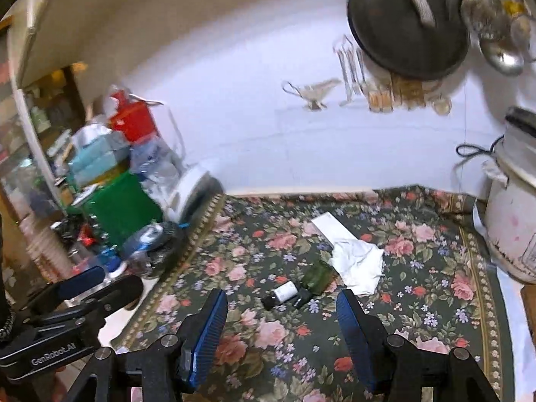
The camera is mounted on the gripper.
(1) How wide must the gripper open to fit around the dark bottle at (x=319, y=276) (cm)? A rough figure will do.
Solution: 4 cm.
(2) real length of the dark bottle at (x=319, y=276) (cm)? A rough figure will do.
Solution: 9 cm.
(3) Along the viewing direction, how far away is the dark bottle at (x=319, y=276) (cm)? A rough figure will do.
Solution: 39 cm.
